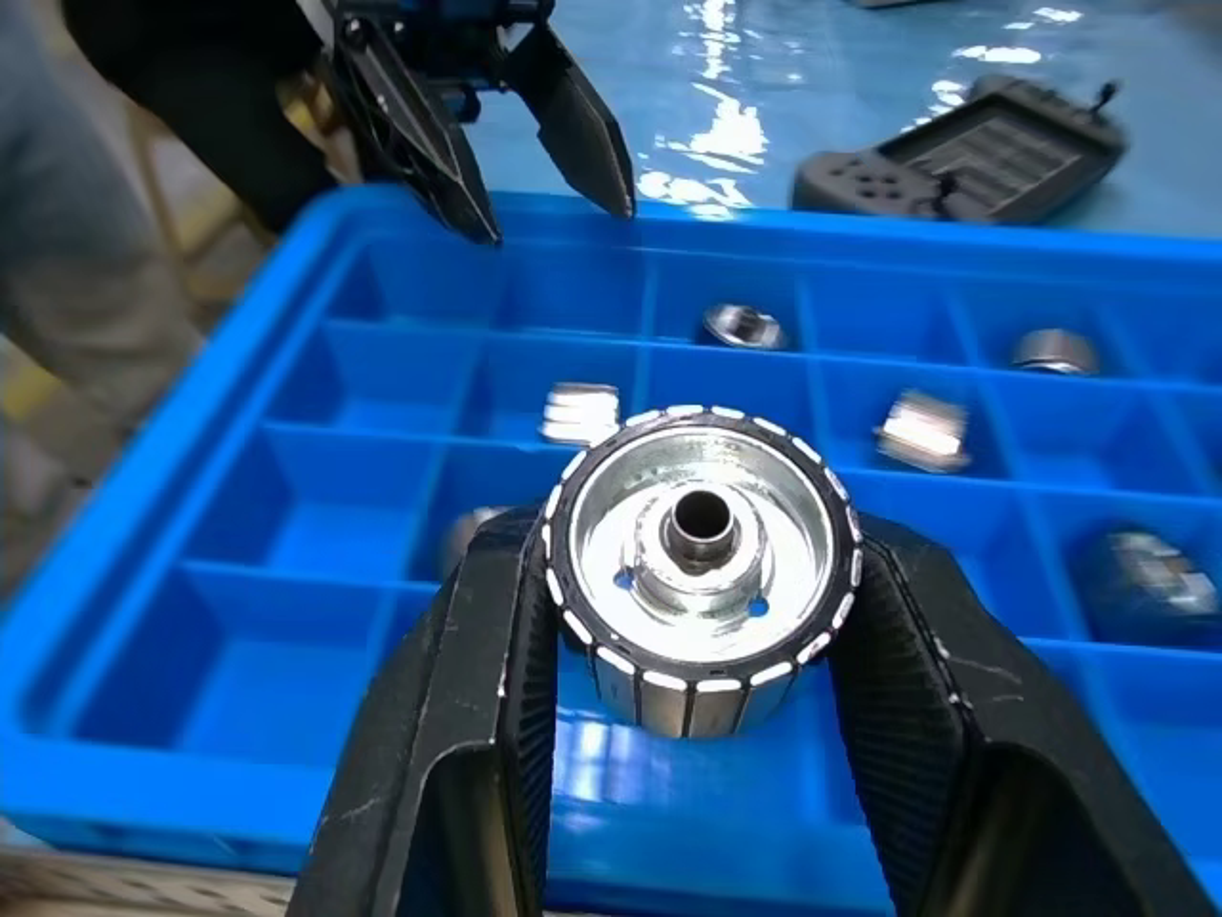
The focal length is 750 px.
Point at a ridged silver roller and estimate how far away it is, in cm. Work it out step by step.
Location: (663, 497)
Endpoints: (633, 419), (779, 703)
Size in pixels = √((779 − 633)² + (703 − 419)²) = 319 px
Physical size ≈ 3.7 cm
Depth = focal length × physical size / size in pixels = 750 × 3.7 / 319 = 8.7 cm
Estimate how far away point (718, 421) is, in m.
0.092
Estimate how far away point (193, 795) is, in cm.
12.6
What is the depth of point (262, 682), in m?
0.174
